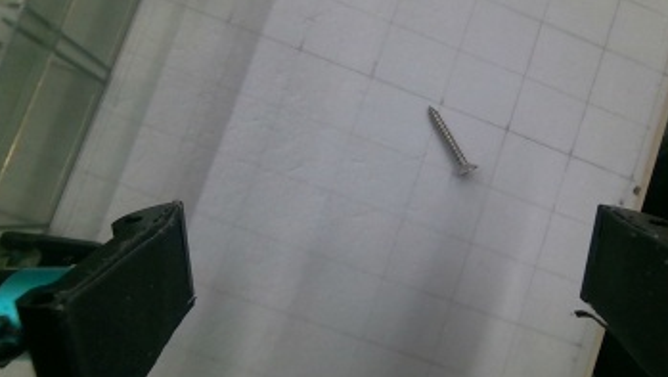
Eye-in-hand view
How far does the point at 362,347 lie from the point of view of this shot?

~12.5 centimetres.

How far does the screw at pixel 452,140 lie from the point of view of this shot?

~12.9 centimetres.

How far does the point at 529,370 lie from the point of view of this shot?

~12.9 centimetres.

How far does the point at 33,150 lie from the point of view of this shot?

~11.1 centimetres.

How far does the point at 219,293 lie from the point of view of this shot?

~12.3 centimetres.

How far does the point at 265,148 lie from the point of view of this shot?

~12.7 centimetres.

